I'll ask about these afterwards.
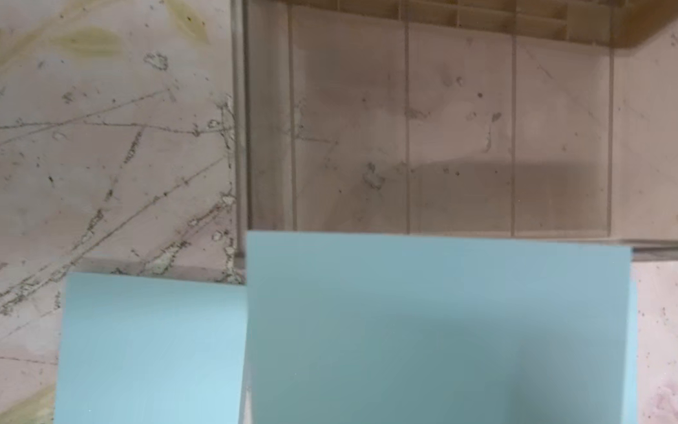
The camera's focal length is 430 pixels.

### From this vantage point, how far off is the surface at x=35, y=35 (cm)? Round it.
approximately 24 cm

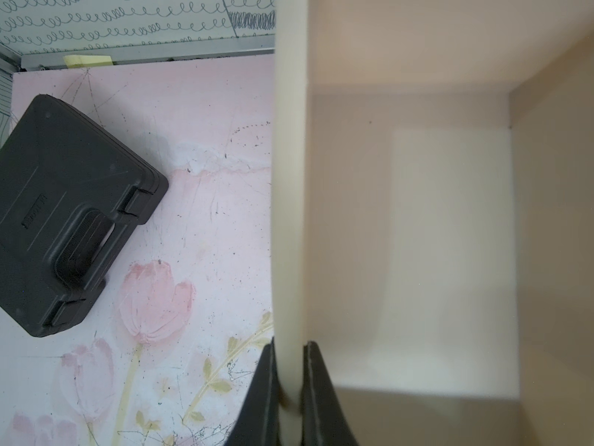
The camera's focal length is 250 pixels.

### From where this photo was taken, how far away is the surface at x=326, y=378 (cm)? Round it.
approximately 8 cm

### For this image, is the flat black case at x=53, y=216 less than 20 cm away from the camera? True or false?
false

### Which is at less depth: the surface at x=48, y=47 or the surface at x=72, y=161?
the surface at x=72, y=161

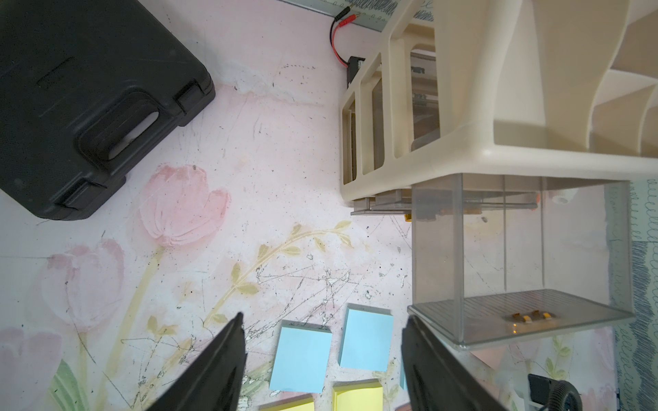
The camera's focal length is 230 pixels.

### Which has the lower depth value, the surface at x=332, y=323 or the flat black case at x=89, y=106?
the flat black case at x=89, y=106

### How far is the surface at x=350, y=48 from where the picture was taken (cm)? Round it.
approximately 40 cm

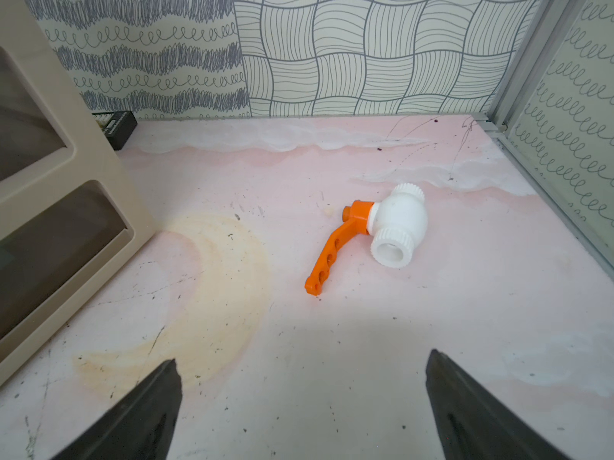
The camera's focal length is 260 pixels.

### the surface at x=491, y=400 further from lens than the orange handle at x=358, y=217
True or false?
false

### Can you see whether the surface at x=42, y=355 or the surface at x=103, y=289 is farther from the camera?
the surface at x=103, y=289

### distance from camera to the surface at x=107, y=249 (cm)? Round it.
approximately 20 cm

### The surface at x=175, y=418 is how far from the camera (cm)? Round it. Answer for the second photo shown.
approximately 34 cm

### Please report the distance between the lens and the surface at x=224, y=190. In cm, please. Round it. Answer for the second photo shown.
approximately 35 cm

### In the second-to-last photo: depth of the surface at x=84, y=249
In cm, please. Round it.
approximately 29 cm

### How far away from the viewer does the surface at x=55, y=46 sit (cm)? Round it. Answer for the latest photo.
approximately 34 cm

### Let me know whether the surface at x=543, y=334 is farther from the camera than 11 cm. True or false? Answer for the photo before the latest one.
true

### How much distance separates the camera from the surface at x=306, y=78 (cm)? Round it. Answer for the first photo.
approximately 23 cm

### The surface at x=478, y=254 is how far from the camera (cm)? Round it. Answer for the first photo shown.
approximately 8 cm

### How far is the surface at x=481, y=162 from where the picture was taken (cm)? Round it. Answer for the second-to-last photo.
approximately 13 cm

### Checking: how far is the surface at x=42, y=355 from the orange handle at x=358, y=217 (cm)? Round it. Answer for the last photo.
approximately 24 cm

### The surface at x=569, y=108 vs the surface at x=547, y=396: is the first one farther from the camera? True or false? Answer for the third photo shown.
false

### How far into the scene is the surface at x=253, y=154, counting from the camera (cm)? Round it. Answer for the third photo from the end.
approximately 35 cm

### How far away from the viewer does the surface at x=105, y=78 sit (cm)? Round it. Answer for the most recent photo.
approximately 37 cm

